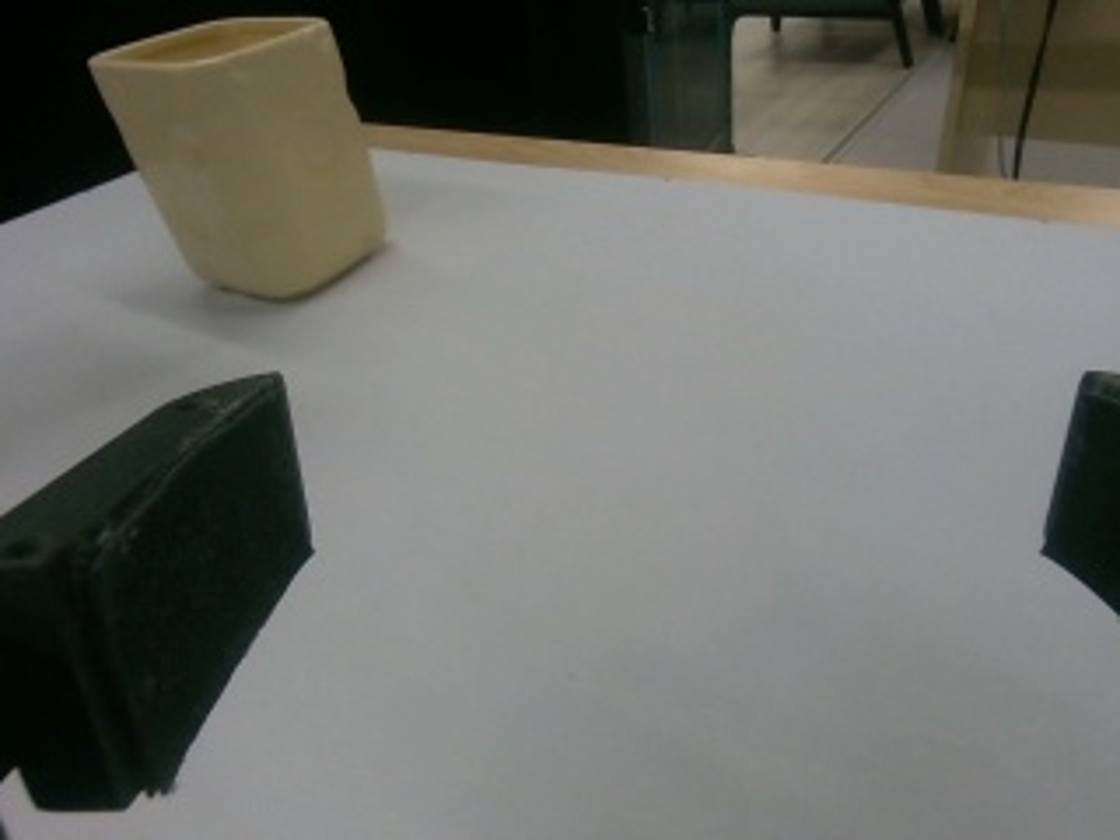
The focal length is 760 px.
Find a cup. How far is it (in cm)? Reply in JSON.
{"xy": [222, 92], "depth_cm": 30.7}
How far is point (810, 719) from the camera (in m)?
0.177
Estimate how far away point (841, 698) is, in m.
0.180
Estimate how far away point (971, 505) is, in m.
0.223
